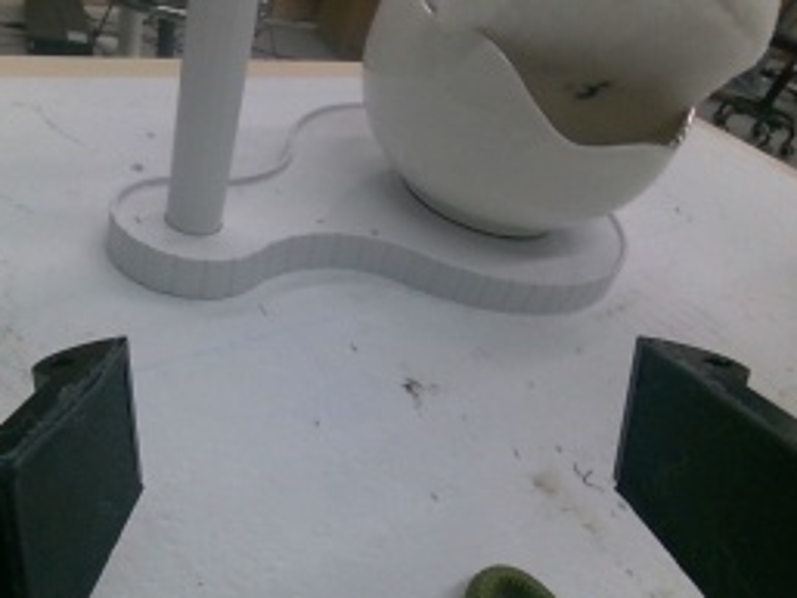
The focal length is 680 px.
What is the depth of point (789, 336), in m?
0.32
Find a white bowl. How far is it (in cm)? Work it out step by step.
Location: (494, 168)
Edges: (363, 79), (638, 194)
Span in the image = sqrt((638 - 363)^2 + (194 - 79)^2) = 298 px
True span ≈ 11.8 cm
Distance = focal length * true span / span in the image = 680 * 11.8 / 298 = 26.9 cm
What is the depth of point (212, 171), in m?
0.22
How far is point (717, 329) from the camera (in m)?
0.31
